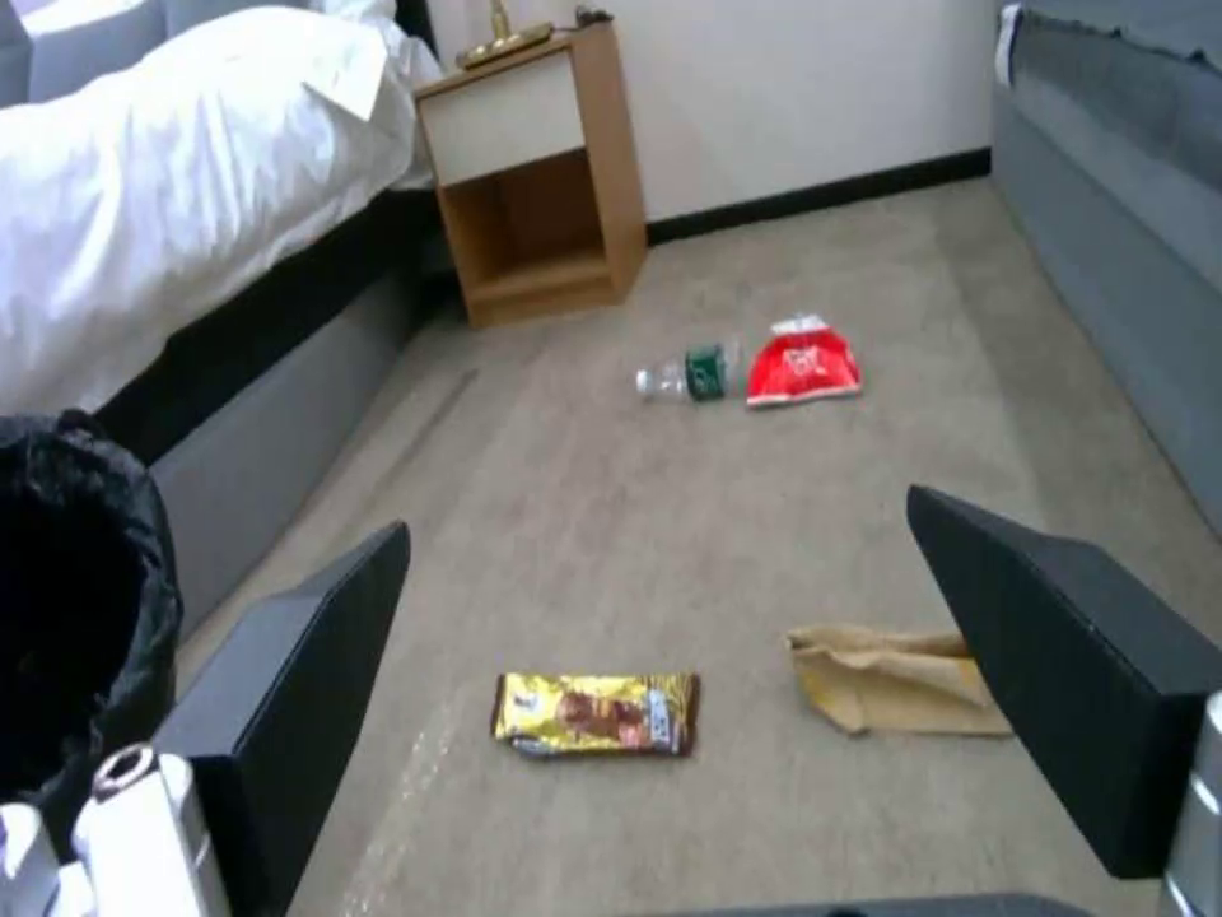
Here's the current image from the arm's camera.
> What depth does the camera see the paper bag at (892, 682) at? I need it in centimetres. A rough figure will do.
Approximately 52 cm.
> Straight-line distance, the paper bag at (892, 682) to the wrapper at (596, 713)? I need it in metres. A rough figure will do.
Just about 0.26 m.
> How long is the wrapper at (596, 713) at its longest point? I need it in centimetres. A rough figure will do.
20 cm.
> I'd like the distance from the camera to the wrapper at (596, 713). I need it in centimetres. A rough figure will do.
Approximately 60 cm.
